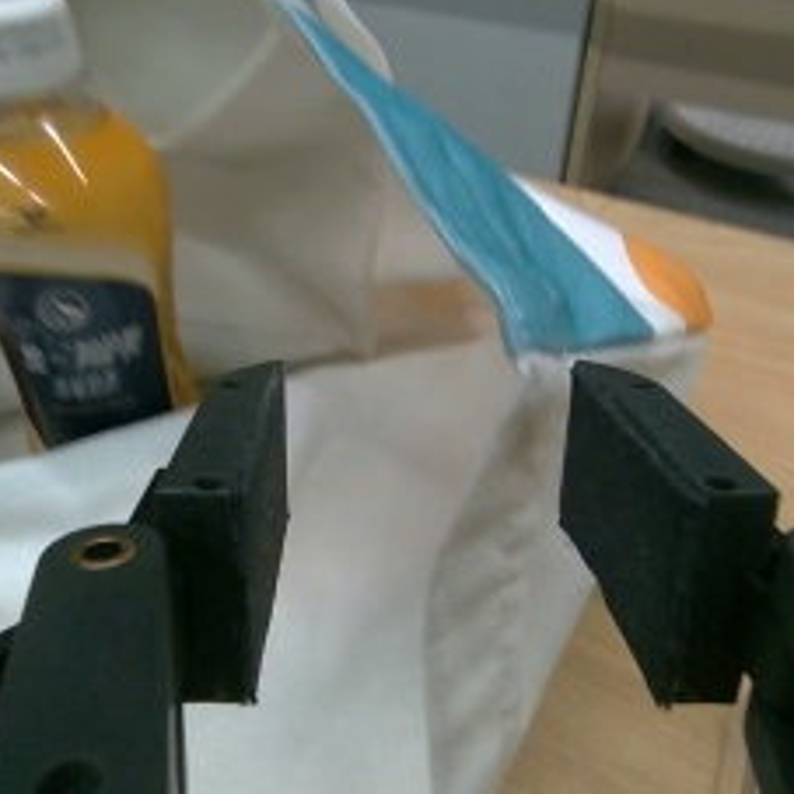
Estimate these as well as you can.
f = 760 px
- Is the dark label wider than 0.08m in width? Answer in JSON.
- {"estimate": false}
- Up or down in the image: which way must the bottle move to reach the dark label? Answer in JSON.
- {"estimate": "down"}
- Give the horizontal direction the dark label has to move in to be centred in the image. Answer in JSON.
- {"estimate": "right"}
